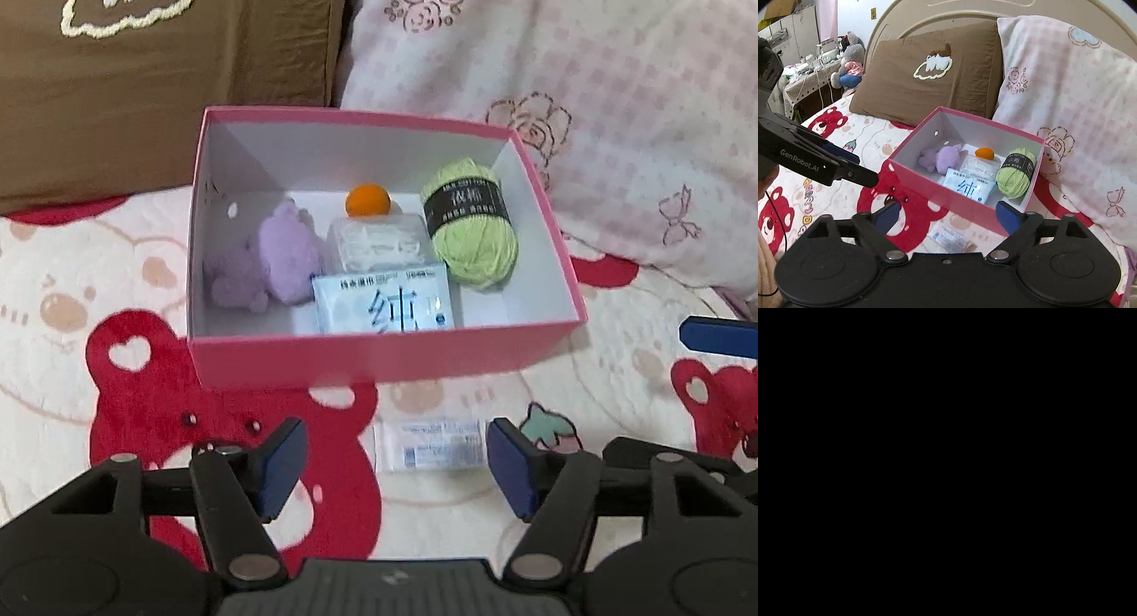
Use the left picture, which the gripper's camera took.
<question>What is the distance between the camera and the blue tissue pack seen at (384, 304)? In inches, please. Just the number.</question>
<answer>15.5</answer>
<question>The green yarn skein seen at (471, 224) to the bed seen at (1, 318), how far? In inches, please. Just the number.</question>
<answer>17.1</answer>
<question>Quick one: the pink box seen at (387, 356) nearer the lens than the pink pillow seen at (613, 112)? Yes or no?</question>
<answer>Yes.</answer>
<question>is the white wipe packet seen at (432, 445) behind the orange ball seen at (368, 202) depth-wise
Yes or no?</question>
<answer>No.</answer>
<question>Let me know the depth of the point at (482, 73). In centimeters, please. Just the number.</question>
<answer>40.5</answer>
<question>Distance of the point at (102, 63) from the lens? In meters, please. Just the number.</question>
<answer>0.329</answer>
